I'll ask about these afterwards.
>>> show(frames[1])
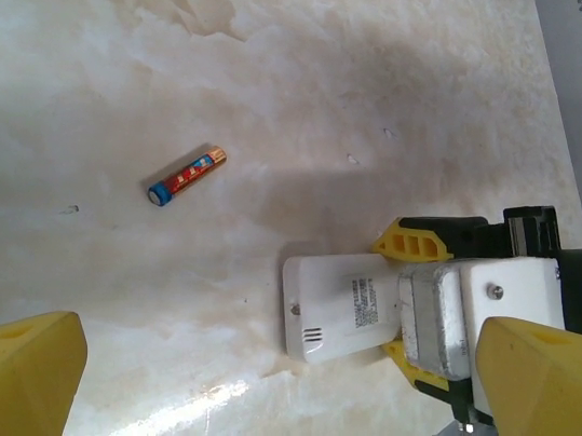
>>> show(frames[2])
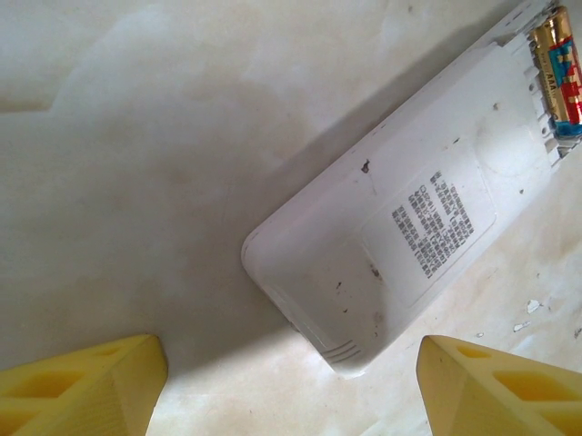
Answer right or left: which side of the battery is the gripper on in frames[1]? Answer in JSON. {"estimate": "right"}
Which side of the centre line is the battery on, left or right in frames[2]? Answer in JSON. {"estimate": "right"}
